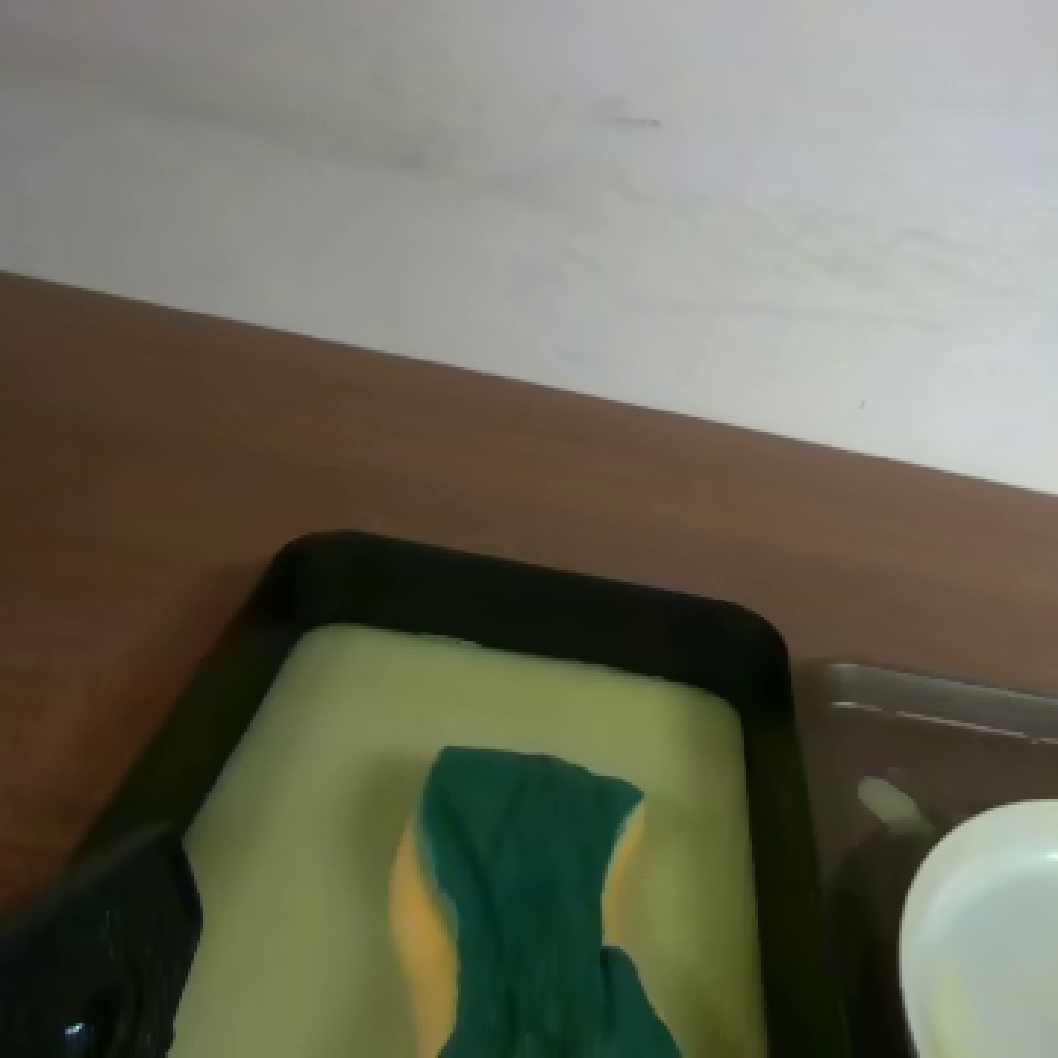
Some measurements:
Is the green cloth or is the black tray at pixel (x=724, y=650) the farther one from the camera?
the black tray
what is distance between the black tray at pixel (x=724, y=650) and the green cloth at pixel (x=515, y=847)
0.135 m
